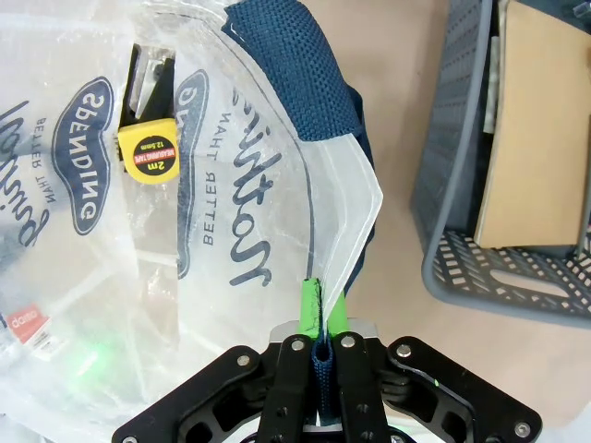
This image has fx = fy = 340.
**Question:** Say whether the spot at (411, 386) is located less than 37 mm from the camera that shot this.
**Answer:** no

**Question:** What distance is the spot at (436, 415) from the camera at?
**Answer:** It's roughly 82 mm from the lens.

**Question:** depth from camera for the spot at (290, 59)
**Answer:** Somewhere near 115 mm.

**Question:** whether the spot at (534, 382) is farther from the viewer than the spot at (293, 397)
**Answer:** yes

**Question:** Camera distance of the spot at (373, 112)?
**Answer:** Roughly 287 mm.

**Question:** distance camera the spot at (381, 56)
**Answer:** It's roughly 269 mm from the lens.

